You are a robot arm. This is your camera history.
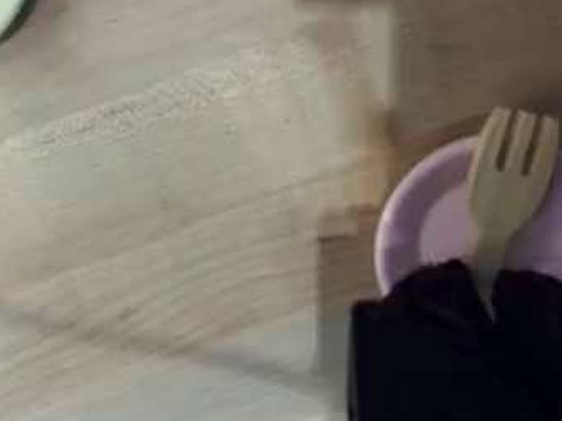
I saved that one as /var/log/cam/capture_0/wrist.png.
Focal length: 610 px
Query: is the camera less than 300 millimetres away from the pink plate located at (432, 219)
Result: yes
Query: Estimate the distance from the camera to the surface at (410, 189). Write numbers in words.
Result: one hundred ninety-six millimetres
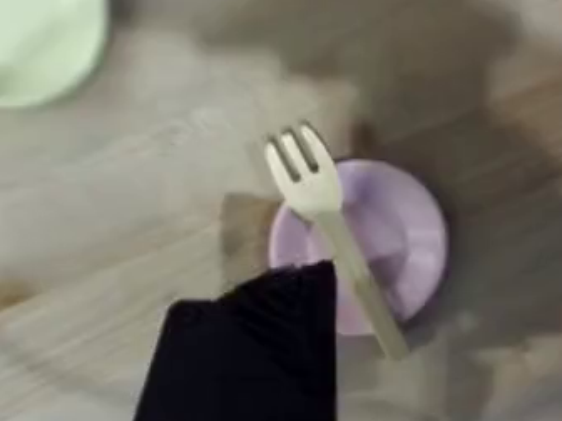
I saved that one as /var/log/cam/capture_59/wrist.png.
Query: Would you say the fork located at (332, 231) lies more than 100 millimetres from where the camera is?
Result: yes
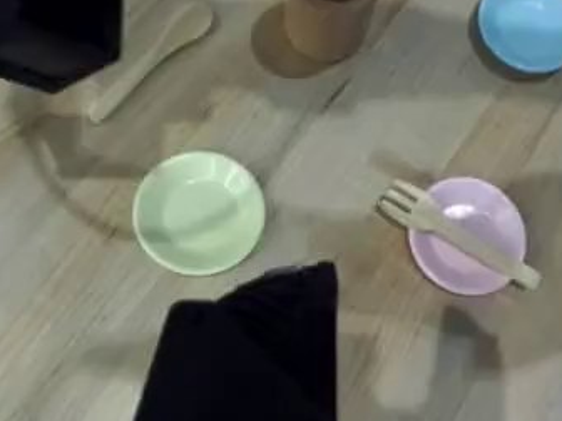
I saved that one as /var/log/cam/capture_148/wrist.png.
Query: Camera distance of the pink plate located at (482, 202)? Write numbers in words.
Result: three hundred ninety-six millimetres
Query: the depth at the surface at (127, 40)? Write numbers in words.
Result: four hundred twenty-five millimetres
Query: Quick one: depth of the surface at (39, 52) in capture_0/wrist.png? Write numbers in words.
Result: one hundred ninety-six millimetres
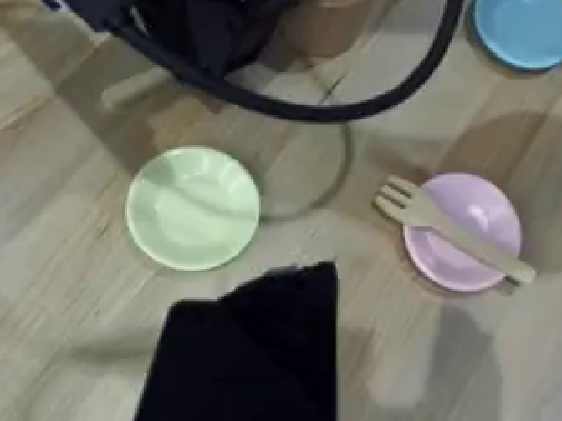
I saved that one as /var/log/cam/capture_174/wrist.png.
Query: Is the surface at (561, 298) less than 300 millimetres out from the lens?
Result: no
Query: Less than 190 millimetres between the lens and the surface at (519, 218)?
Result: no
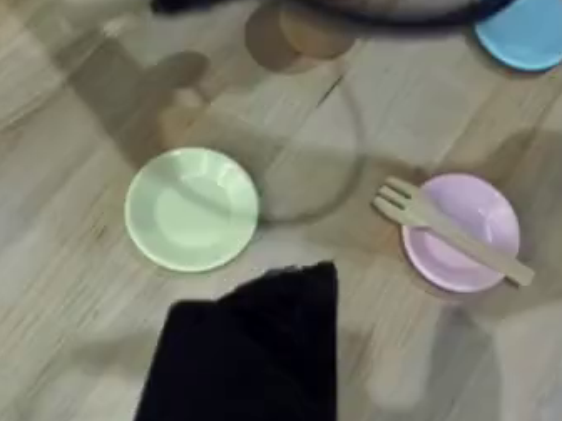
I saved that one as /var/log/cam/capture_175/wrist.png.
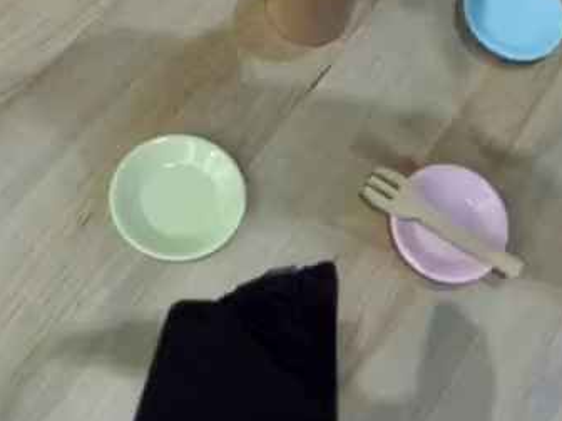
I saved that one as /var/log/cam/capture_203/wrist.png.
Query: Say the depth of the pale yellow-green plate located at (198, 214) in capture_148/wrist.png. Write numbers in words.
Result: three hundred eighty-six millimetres
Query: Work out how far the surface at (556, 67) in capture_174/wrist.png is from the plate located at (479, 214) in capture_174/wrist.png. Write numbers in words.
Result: one hundred thirty-nine millimetres
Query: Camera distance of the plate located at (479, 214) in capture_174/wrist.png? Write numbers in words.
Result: three hundred ninety-four millimetres
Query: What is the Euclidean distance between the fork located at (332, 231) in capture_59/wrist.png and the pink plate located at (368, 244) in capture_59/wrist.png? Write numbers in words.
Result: twenty-two millimetres
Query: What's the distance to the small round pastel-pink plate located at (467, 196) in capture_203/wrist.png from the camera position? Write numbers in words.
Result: three hundred ninety-four millimetres
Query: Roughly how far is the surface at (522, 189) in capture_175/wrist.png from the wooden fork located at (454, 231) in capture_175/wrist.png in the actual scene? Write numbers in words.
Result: seventy-one millimetres
